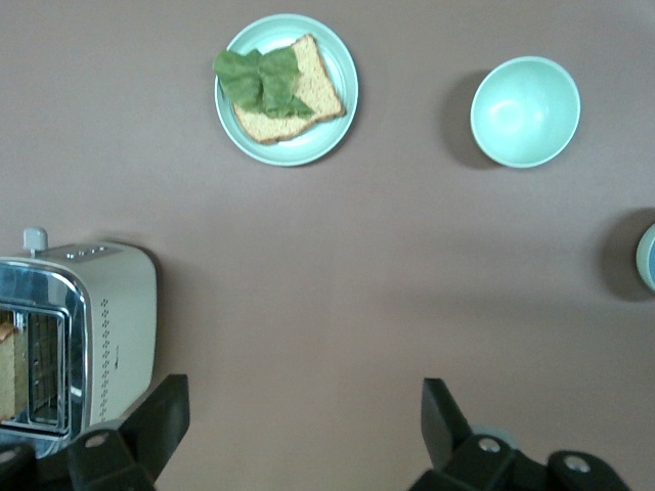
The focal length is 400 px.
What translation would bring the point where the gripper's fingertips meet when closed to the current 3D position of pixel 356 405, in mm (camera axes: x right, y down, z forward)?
(52, 186, 465)

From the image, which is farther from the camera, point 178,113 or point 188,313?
point 188,313

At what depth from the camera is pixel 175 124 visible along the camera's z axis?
585 mm

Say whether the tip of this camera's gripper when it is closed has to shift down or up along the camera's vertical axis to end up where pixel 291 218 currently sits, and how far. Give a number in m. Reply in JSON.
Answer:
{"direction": "up", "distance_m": 0.109}

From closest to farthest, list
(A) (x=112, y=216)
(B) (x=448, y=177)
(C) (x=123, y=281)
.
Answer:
(C) (x=123, y=281) < (B) (x=448, y=177) < (A) (x=112, y=216)

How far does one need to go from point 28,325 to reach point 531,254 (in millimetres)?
662

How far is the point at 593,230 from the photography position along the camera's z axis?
1.856ft

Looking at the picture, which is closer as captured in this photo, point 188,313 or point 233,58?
point 233,58

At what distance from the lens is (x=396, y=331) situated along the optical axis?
60.7cm

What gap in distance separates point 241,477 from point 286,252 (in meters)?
0.394

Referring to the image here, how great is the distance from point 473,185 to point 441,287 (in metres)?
0.156

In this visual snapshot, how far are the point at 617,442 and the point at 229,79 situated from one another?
30.88 inches

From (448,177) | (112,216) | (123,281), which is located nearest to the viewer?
(123,281)

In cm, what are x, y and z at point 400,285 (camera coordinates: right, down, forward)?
(10.5, 5.4, 59.7)

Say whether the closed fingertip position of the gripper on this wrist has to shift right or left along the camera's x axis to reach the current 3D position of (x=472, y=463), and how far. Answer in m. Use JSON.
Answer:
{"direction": "right", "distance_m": 0.045}

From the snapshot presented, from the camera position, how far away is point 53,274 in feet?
1.442

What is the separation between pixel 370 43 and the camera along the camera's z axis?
1.808ft

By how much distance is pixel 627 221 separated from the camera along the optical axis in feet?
1.838

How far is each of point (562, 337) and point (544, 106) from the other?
334 mm

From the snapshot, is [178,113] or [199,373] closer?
[178,113]

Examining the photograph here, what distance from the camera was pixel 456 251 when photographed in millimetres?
584

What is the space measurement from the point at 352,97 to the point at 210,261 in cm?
32.1

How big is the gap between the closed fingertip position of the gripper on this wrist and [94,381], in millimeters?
424

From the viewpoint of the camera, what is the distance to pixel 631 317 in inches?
22.79

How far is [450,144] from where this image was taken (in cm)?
56.4

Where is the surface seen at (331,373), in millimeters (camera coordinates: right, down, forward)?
(0, 196, 625)

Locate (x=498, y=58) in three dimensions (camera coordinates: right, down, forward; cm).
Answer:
(23.2, -26.4, 54.3)
